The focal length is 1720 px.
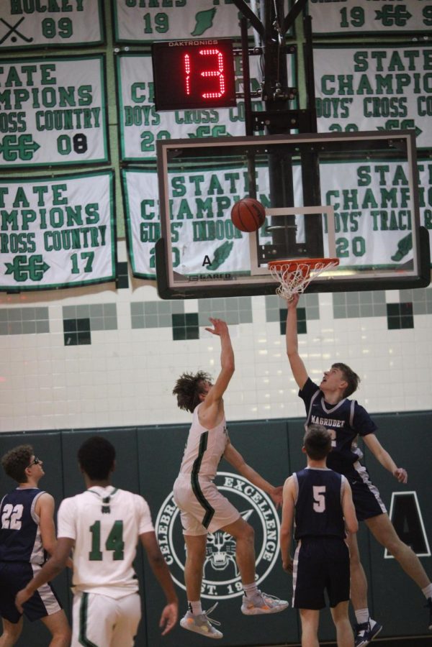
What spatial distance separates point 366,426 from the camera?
1378 cm

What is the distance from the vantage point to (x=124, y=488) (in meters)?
17.4

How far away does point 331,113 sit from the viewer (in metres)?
17.8

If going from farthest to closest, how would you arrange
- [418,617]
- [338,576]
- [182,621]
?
[418,617], [182,621], [338,576]

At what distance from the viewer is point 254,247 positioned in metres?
13.3

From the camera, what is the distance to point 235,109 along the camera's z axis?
17845mm

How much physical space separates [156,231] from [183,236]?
4.56 meters

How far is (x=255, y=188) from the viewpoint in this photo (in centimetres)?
1343

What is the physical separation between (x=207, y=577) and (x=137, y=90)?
5058 millimetres

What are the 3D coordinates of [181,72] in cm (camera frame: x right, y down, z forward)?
(-26, -195, 1330)

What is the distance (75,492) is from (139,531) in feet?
24.5

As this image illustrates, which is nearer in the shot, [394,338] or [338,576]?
[338,576]

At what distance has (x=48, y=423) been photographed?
17802mm

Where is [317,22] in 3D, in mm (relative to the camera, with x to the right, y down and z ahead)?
(1058, -3151, 17989)

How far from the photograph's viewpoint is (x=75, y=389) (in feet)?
58.3

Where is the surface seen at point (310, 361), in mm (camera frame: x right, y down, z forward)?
(983, 400, 17859)

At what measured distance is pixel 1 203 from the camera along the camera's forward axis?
58.3ft

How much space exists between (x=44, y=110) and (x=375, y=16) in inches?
142

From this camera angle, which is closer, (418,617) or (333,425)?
(333,425)

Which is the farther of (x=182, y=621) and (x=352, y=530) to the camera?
(x=182, y=621)

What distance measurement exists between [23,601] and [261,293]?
11.0 feet

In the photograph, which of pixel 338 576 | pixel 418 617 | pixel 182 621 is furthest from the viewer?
pixel 418 617

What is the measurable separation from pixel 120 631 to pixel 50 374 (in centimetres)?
816
